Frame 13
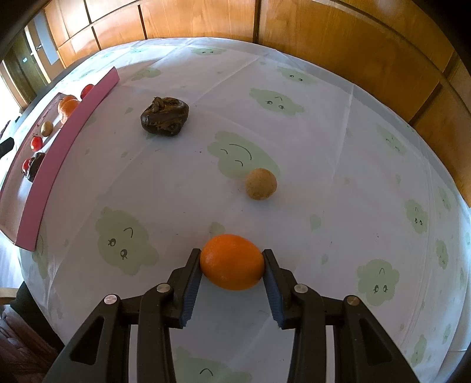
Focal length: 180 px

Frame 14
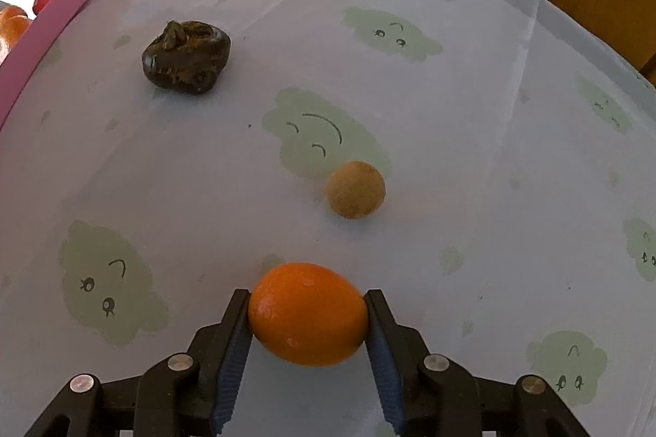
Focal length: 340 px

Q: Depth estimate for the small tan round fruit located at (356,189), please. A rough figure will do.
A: Looks like 13 cm.
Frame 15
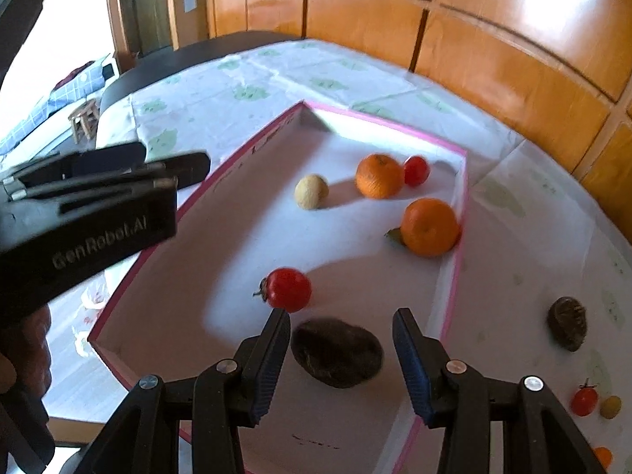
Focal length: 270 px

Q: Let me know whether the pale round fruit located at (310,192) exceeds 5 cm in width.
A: Nope.
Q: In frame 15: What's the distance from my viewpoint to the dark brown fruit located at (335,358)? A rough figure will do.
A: About 12 cm.
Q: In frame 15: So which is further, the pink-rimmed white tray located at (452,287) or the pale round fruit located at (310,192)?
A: The pale round fruit is further.
